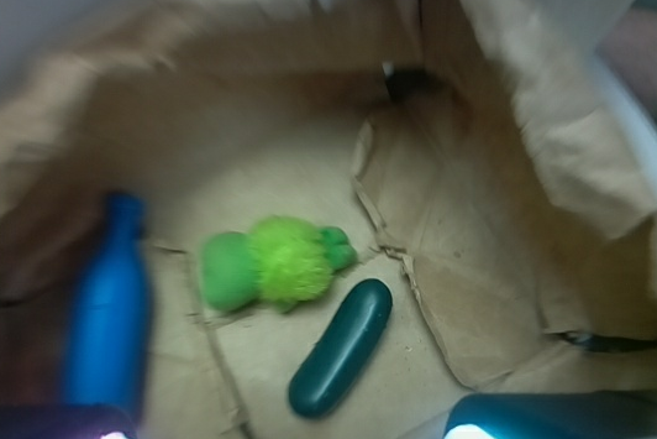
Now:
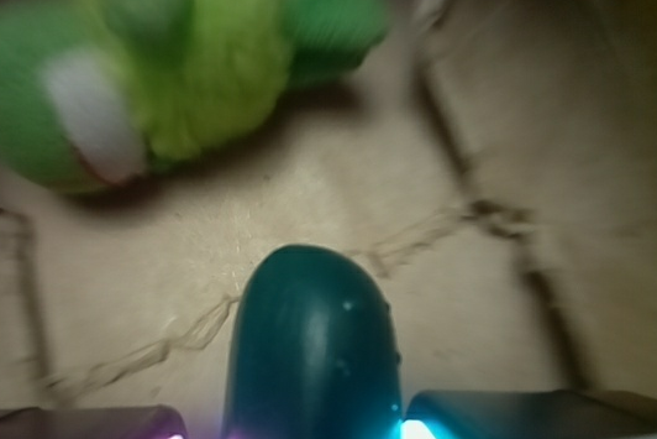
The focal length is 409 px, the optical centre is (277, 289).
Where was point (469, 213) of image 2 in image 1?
[379, 249]
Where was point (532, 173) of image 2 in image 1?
[408, 231]
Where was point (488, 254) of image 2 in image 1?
[388, 267]
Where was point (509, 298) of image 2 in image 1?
[397, 285]
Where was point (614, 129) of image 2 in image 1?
[452, 206]
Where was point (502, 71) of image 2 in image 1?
[395, 185]
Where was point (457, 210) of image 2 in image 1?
[374, 248]
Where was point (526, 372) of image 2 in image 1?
[403, 316]
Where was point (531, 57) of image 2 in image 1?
[411, 176]
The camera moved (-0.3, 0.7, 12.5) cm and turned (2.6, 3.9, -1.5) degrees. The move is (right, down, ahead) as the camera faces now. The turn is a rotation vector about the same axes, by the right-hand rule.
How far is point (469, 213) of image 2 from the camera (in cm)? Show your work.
In image 1: (379, 249)
Lens distortion: small
Without the rotation = (379, 249) rotated by (-2.6, -3.9, 1.5) degrees = (350, 270)
Shift in x = 350 − 469 = -119 px
Pixels from centre = 350 − 277 = 73 px
Depth = (focal length × move right − pixels from centre × move ahead) / shift = (409 × (-0.3) − 73 × 12.5) / (-119) = (-122.7 − 912.5) / (-119) = -1035.2 / (-119) = 8.7 cm
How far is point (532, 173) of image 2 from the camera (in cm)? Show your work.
In image 1: (408, 231)
Lens distortion: too large to triangulate
Depth ≈ 8.7 cm
